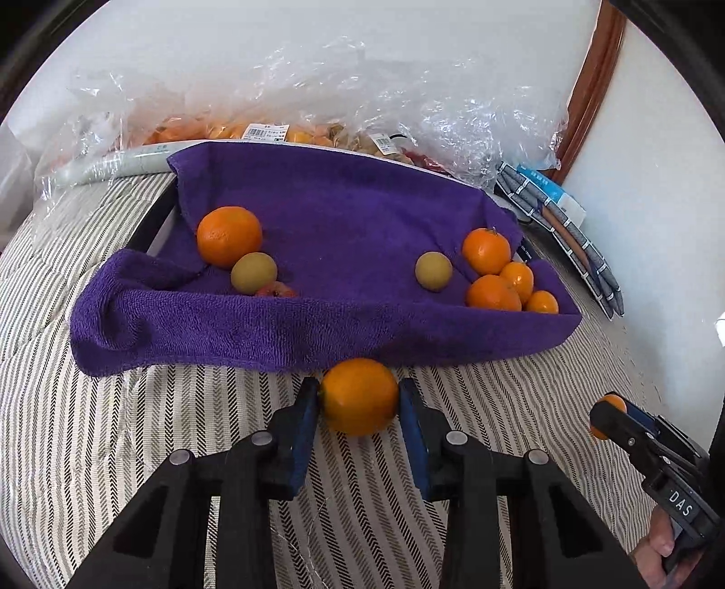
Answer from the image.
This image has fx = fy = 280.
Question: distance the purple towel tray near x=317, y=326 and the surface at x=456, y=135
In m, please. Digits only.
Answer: 0.363

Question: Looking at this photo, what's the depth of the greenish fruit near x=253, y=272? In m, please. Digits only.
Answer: 0.136

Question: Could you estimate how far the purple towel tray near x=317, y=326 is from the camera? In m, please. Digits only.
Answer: 0.118

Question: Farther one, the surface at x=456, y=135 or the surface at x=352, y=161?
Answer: surface at x=456, y=135

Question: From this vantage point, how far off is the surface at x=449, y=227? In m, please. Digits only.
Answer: 0.255

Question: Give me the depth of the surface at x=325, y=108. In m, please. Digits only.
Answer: 0.308

